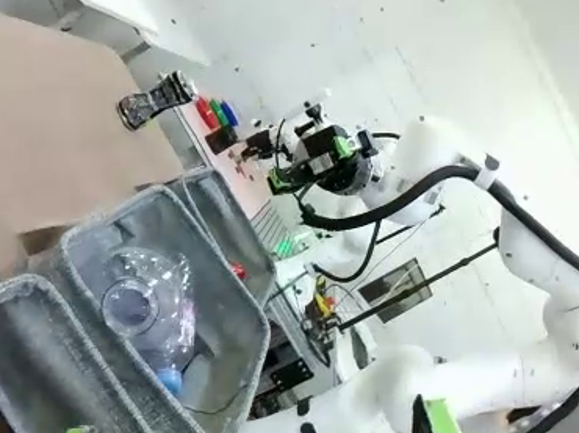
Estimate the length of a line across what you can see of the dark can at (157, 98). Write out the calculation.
Actual span: about 13.0 cm
Edges: (121, 117), (191, 81)
Span in the image = sqrt((191 - 121)^2 + (117 - 81)^2) = 79 px
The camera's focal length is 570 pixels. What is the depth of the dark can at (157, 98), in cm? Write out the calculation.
Distance = focal length * actual span / span in the image = 570 * 13.0 / 79 = 93.8 cm
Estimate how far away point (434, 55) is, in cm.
308.5
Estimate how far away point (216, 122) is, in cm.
241.1
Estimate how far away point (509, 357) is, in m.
0.83
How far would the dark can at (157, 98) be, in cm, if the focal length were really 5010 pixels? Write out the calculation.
Distance = focal length * actual span / span in the image = 5010 * 13.0 / 79 = 824.4 cm
